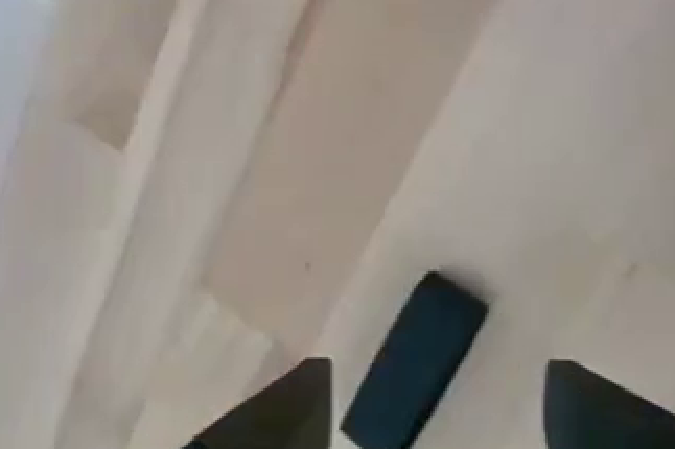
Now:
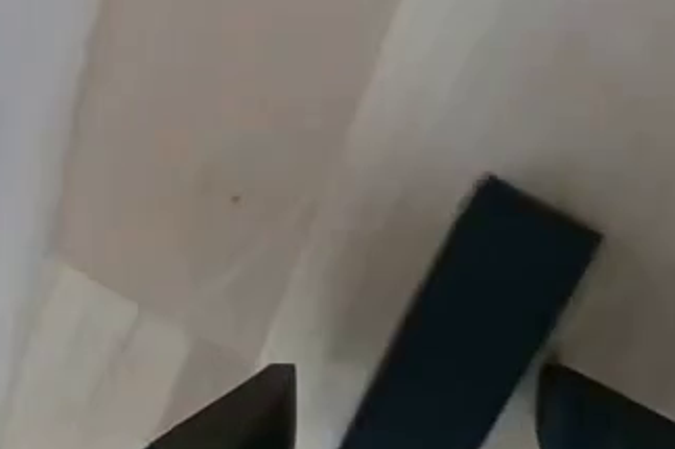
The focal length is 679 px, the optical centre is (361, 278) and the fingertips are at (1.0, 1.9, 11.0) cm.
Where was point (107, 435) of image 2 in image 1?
[212, 395]
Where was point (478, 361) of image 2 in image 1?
[426, 364]
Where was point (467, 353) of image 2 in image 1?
[421, 359]
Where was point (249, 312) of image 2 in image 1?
[308, 327]
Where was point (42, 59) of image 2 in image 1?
[212, 181]
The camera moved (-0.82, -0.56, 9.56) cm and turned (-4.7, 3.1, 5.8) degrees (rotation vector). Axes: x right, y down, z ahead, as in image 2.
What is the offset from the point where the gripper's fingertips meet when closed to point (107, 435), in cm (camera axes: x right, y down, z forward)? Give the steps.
Same point in image 1: (212, 395)
Lens distortion: small
With the camera's turn undone = (212, 395) rotated by (4.7, -3.1, -5.8) degrees = (185, 356)
Disparity in y = 356 − 435 = -79 px
Pixels from centre = 356 − 278 = 78 px
Depth = (focal length × move down − pixels from centre × move ahead) / disparity = (679 × (-0.56) − 78 × 9.56) / (-79) = (-380.24 − 745.68) / (-79) = -1125.92 / (-79) = 14.3 cm
Right of the camera = (x − centre x) × depth / focal length = (107 − 361) × 14.3 / 679 = -5.3 cm
Down from the camera = (y − centre y) × depth / focal length = (435 − 278) × 14.3 / 679 = 3.3 cm
From the fingertips = (right, down, depth) − fingertips = (-5.3, 3.3, 14.3) − (1.0, 1.9, 11.0) = (-6.3, 1.4, 3.3) cm
Between the fingers? no
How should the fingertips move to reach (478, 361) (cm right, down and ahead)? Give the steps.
Same point in image 1: (426, 364)
Lens distortion: small
With the camera's turn undone = (426, 364) rotated by (4.7, -3.1, -5.8) degrees = (394, 303)
Disparity in x = 394 − 478 = -84 px
Pixels from centre = 394 − 361 = 33 px
Depth = (focal length × move right − pixels from centre × move ahead) / disparity = (679 × (-0.82) − 33 × 9.56) / (-84) = (-556.78 − 315.48) / (-84) = -872.26 / (-84) = 10.4 cm
Right of the camera = (x − centre x) × depth / focal length = (478 − 361) × 10.4 / 679 = 1.8 cm
Down from the camera = (y − centre y) × depth / focal length = (361 − 278) × 10.4 / 679 = 1.3 cm
From the fingertips = (right, down, depth) − fingertips = (1.8, 1.3, 10.4) − (1.0, 1.9, 11.0) = (0.8, -0.6, -0.6) cm
Between the fingers? yes
